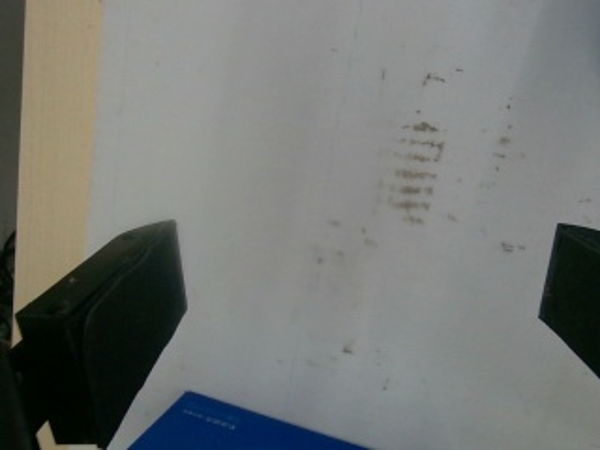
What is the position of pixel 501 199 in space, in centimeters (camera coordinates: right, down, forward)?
(14.1, -1.8, 27.8)

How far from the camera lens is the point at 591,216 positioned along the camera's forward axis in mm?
265

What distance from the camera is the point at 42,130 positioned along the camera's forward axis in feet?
1.264

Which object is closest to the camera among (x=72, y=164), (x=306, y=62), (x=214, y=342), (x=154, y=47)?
(x=306, y=62)

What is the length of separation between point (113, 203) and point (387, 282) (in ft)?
0.787

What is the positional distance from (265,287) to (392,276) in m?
0.103

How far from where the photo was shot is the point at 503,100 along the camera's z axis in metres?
0.268

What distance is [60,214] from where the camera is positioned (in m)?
0.390

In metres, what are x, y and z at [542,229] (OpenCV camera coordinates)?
(0.169, 0.003, 0.274)

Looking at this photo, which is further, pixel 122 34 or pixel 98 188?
pixel 98 188

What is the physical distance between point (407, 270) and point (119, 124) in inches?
10.32

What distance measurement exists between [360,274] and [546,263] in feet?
0.433

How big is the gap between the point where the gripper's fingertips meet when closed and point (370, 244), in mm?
197

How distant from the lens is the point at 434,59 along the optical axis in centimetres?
27.5

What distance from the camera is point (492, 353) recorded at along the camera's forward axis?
0.295 m

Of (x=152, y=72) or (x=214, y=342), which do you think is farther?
(x=214, y=342)

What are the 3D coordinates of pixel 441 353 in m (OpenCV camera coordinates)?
(0.108, 0.098, 0.304)

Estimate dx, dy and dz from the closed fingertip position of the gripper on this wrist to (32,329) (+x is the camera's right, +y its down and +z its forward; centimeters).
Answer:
(-5.5, 0.8, -5.1)

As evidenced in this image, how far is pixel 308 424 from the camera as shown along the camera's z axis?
34.3cm

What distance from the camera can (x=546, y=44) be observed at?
25.7 centimetres

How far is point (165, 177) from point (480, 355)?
285mm

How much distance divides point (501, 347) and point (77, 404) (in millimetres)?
299

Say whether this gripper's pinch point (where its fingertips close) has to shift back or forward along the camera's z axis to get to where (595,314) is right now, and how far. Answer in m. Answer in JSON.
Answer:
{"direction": "back", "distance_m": 0.041}

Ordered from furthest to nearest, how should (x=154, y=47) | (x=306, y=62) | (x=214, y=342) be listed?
(x=214, y=342) > (x=154, y=47) > (x=306, y=62)

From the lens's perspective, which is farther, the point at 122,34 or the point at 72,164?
the point at 72,164

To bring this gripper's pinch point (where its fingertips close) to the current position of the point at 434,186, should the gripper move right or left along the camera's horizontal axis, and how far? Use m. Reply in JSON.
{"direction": "right", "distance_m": 0.080}

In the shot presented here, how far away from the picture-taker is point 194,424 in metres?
0.332
